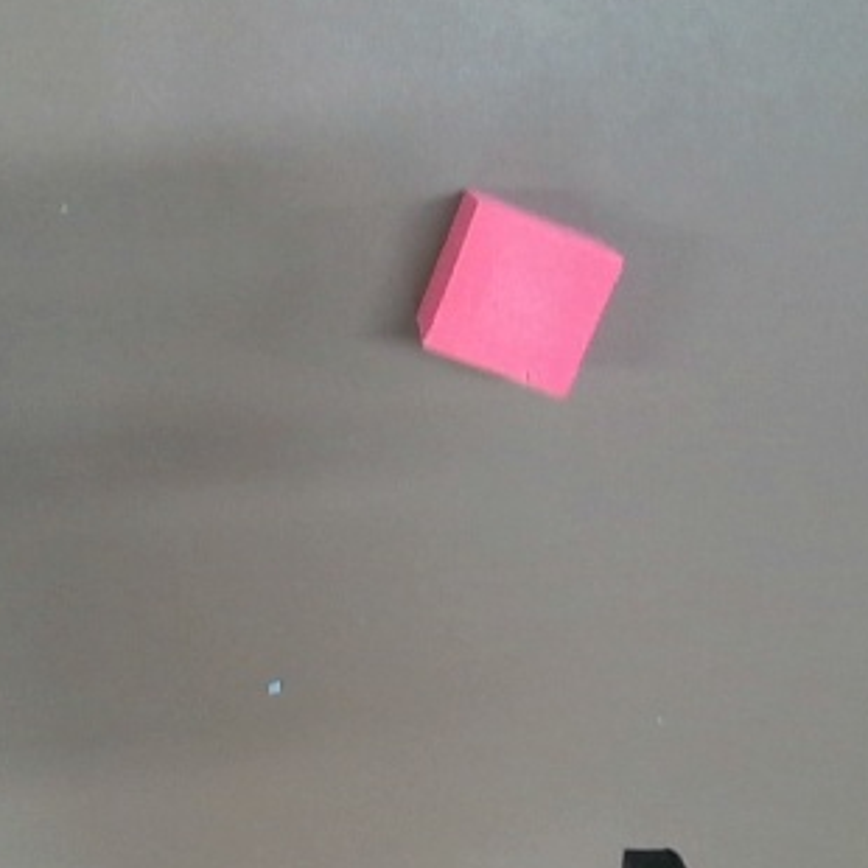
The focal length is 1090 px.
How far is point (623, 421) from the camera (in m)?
0.493
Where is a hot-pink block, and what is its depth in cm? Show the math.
Pixel: (522, 284)
Endpoints: (438, 265), (594, 327)
Size in pixels = √((594 - 438)² + (327 - 265)²) = 168 px
Physical size ≈ 6.6 cm
Depth = focal length × physical size / size in pixels = 1090 × 6.6 / 168 = 42.8 cm
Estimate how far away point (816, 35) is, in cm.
43.7
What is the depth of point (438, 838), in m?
0.573
